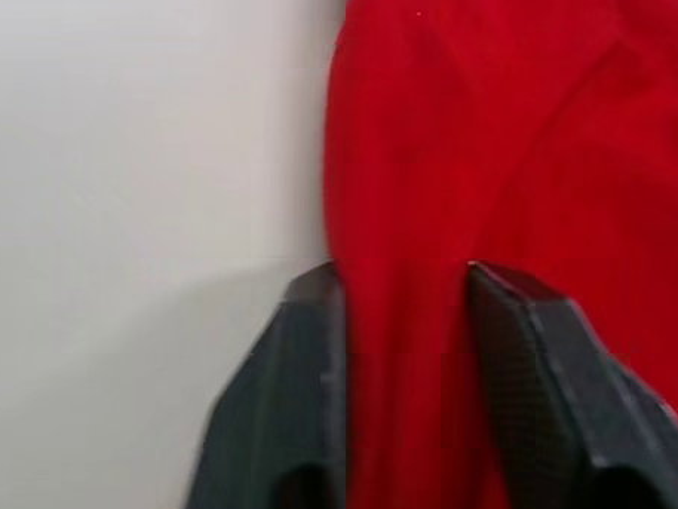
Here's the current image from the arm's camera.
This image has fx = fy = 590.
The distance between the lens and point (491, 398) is 8.3 centimeters.
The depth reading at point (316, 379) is 6.5 centimeters.
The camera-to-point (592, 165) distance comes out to 11.3 centimeters.
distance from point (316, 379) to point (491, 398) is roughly 3.0 centimeters
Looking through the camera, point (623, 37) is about 12.0 centimeters away.
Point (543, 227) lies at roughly 11.0 centimeters from the camera.
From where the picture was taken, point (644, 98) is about 11.9 centimeters away.
